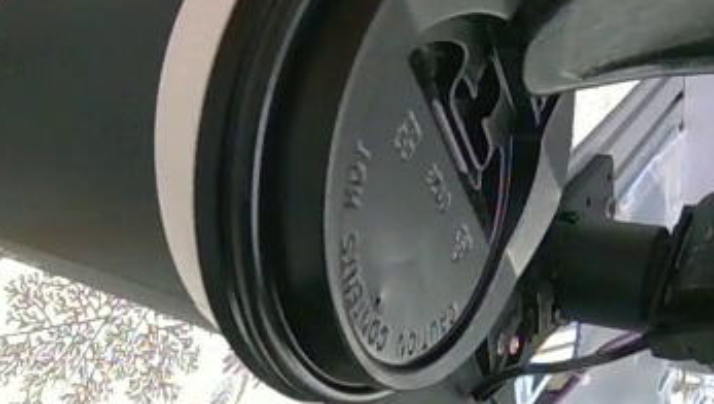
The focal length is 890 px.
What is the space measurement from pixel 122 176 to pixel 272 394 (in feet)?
0.643

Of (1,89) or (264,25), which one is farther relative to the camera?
(1,89)

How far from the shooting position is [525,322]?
485 mm

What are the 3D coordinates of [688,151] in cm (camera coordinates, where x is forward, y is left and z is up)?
(79.4, -29.6, 4.4)

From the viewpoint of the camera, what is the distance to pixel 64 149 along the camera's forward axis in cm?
14.9

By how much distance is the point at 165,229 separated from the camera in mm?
135

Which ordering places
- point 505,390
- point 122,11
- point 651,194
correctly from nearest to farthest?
point 122,11 → point 505,390 → point 651,194

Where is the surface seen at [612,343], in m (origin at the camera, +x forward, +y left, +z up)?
(0.623, -0.183, -0.101)

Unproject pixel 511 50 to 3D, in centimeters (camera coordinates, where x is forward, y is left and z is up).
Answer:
(15.6, -2.7, 2.6)

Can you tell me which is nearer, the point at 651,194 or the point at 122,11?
the point at 122,11

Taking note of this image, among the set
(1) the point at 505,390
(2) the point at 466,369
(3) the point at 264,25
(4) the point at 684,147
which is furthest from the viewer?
(4) the point at 684,147

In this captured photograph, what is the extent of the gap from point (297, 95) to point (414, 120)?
2.3cm

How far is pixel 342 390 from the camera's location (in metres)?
0.145

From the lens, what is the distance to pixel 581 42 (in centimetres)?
15.6

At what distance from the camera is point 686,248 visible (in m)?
0.468

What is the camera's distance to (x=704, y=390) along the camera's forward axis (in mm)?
932

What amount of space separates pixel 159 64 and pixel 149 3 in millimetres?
12

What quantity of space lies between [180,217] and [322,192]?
0.076 feet

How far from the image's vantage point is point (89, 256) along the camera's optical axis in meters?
0.154

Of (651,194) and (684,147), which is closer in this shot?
(651,194)

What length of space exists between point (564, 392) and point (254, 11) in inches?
19.87

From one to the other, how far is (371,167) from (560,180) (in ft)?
0.236

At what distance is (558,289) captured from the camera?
0.506m
